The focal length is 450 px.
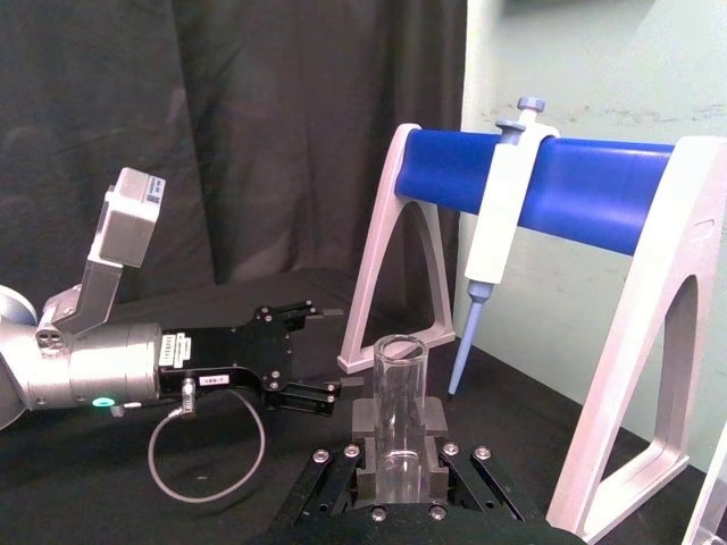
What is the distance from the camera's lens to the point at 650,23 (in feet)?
1.917

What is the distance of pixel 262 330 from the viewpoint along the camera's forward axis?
1.185ft

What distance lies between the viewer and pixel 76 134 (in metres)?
0.580

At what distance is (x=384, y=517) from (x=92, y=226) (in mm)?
668

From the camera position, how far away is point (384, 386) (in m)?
0.138

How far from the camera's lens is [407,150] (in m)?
0.470

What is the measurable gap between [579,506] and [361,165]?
25.48 inches

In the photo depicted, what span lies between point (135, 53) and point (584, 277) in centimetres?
73.7

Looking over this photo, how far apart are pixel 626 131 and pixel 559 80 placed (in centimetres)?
13.8

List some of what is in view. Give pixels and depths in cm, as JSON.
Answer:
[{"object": "tube", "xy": [400, 392], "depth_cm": 13.7}]

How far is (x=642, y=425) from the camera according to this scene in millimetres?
706

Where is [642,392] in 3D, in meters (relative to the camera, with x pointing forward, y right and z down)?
(0.696, 0.438, 0.187)

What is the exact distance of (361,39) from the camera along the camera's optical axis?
745 millimetres

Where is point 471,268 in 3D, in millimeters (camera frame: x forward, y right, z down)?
(348, 85, -4)

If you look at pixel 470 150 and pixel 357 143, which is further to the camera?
pixel 357 143

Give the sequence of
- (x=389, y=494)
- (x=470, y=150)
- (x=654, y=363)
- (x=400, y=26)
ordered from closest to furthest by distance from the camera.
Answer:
(x=389, y=494) → (x=470, y=150) → (x=654, y=363) → (x=400, y=26)

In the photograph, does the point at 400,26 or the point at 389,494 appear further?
the point at 400,26

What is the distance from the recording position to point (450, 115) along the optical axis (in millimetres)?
858
